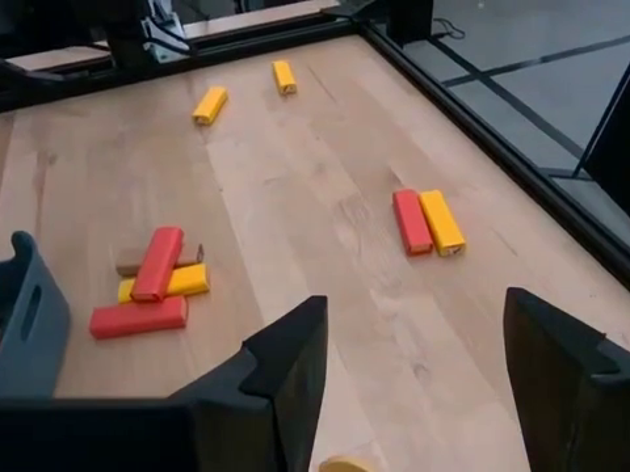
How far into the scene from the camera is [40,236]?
45.7 centimetres

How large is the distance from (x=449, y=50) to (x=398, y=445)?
2518 millimetres

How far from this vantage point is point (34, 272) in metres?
0.328

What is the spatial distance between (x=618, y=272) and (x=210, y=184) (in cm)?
41.6

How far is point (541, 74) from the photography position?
2.123 meters

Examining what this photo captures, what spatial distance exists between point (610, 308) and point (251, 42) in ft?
2.039

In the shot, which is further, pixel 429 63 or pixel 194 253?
pixel 429 63

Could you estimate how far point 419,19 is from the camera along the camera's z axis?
242.4 cm

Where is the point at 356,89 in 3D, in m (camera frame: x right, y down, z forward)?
(0.059, -0.207, 0.598)

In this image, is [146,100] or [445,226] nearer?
[445,226]

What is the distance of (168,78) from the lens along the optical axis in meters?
0.668

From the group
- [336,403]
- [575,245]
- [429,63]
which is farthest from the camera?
[429,63]

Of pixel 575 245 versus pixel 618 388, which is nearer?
pixel 618 388

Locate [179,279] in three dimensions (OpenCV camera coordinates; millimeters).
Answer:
(-117, 38, 380)

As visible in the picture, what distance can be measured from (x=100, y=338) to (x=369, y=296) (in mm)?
226

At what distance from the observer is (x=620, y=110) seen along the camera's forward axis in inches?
54.88

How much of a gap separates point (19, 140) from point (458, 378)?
60.6 cm

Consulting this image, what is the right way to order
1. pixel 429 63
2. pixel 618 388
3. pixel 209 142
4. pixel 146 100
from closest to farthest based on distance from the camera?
pixel 618 388 < pixel 209 142 < pixel 146 100 < pixel 429 63

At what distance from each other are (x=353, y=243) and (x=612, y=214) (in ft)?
4.874

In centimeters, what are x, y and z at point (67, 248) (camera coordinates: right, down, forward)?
(-24.4, 1.2, 44.2)

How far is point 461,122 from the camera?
511 mm

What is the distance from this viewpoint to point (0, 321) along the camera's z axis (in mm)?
380

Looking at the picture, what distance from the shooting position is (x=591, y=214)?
0.381 metres
